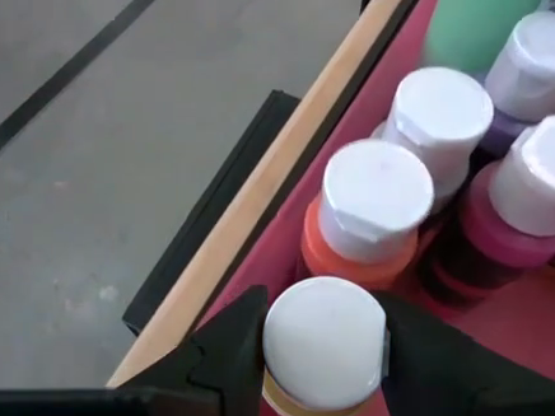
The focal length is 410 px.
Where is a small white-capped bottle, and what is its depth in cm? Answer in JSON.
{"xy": [323, 346], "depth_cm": 8.3}
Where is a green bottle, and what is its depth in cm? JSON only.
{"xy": [462, 31], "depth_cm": 15.7}
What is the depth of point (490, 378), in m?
0.061
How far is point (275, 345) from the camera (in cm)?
8.3
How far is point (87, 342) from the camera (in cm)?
101.6
